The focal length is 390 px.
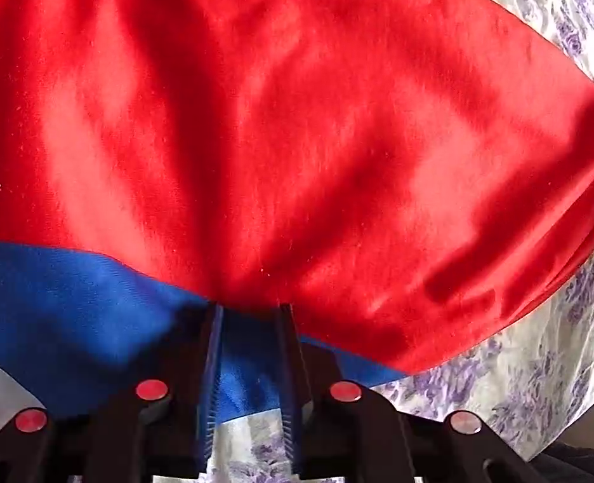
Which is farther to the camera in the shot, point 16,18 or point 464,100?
point 464,100

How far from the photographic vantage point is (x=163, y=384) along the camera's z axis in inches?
3.12

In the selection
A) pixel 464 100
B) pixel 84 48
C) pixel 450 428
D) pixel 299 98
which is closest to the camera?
pixel 450 428

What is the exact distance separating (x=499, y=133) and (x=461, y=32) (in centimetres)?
4.9

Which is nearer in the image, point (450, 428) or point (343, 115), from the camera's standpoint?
point (450, 428)

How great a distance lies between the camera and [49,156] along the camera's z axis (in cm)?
9.3

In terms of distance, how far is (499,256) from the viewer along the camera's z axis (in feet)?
0.540

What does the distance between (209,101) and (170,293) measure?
6.1 centimetres

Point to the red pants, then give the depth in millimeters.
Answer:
(186, 90), 110 millimeters

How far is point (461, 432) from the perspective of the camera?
0.071 m

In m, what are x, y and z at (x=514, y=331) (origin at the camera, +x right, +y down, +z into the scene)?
(0.124, 0.051, 0.191)

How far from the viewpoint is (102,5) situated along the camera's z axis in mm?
96

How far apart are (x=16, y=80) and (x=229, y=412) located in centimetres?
13.0

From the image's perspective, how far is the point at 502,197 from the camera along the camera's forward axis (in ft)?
0.543

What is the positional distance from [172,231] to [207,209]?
0.042 ft

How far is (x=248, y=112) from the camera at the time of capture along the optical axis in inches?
4.61

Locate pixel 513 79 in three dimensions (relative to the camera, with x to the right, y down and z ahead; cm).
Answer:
(10.8, -7.6, 15.7)

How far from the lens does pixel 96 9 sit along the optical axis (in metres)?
0.095
